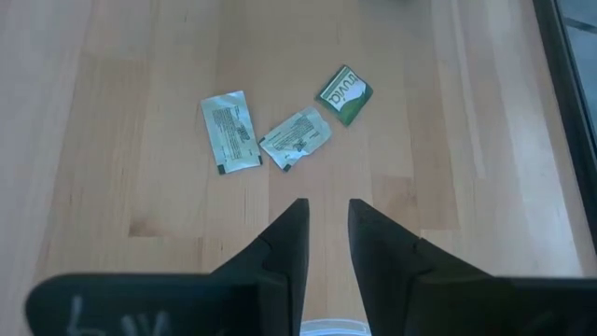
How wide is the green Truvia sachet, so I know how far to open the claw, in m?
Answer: 0.04 metres
